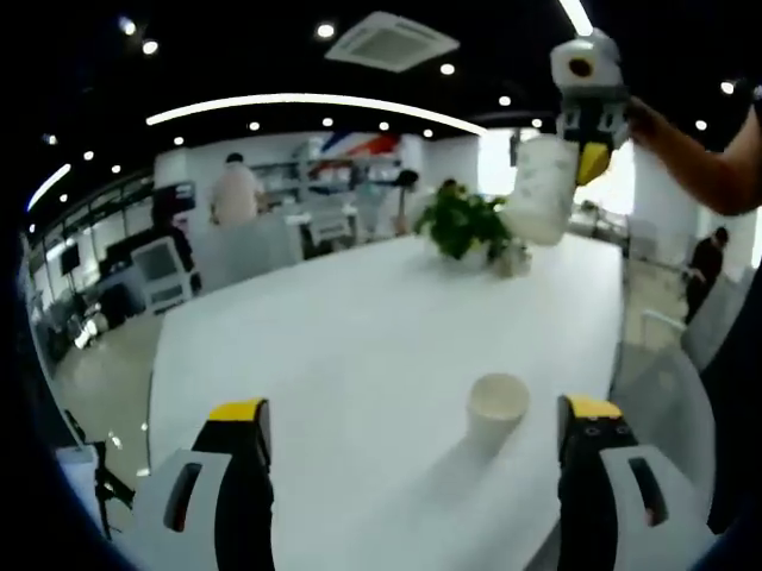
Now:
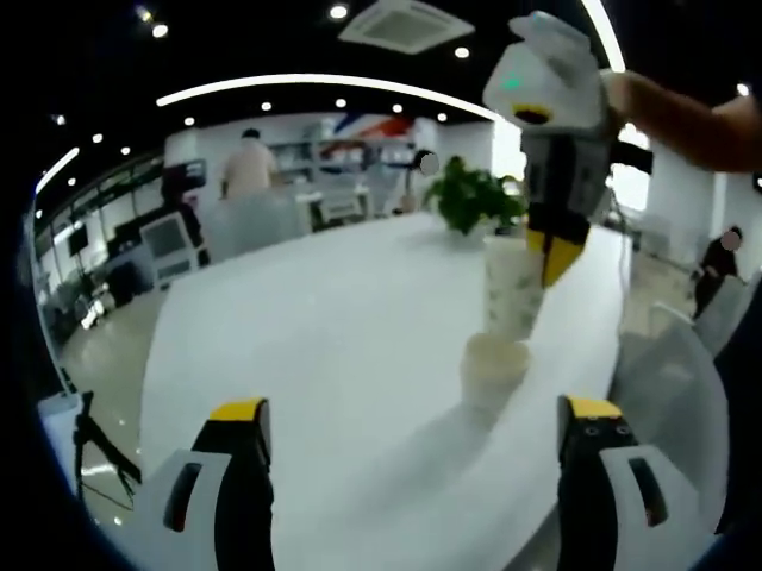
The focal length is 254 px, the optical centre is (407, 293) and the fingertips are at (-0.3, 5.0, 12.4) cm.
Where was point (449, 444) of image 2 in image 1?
[457, 477]
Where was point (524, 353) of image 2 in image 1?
[524, 392]
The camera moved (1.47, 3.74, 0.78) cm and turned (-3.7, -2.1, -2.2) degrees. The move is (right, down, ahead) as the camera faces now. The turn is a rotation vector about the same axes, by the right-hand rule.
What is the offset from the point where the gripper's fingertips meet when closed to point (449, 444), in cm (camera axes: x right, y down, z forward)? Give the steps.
In image 1: (457, 477)
Lens distortion: too large to triangulate
Depth by eye ~ 25.6 cm
Right of the camera ~ 4.9 cm
Down from the camera ~ 17.7 cm
Offset = (right, down, depth) - fingertips = (4.9, 17.7, 25.6) - (-0.3, 5.0, 12.4) = (5.2, 12.7, 13.2) cm
Between the fingers? no
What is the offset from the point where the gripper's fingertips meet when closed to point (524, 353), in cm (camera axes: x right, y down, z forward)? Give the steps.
In image 1: (524, 392)
Lens distortion: too large to triangulate
Depth by eye ~ 24.6 cm
Right of the camera ~ 12.5 cm
Down from the camera ~ 6.5 cm
Offset = (right, down, depth) - fingertips = (12.5, 6.5, 24.6) - (-0.3, 5.0, 12.4) = (12.8, 1.5, 12.2) cm
Between the fingers? no
